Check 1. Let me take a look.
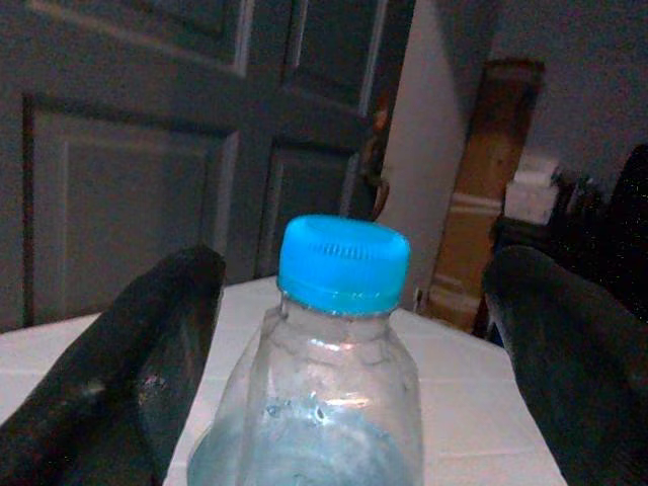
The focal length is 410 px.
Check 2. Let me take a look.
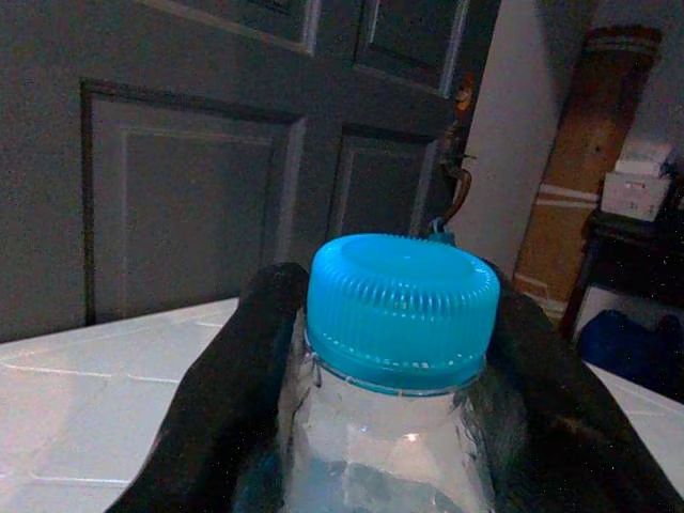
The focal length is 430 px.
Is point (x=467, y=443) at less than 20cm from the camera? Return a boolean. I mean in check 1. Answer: false
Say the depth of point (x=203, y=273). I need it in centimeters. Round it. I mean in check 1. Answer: 8cm
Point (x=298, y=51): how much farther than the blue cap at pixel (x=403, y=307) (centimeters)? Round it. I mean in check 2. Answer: 46cm
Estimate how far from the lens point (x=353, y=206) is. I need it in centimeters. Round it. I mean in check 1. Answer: 85cm
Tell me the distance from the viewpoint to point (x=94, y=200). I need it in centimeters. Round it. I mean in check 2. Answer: 41cm
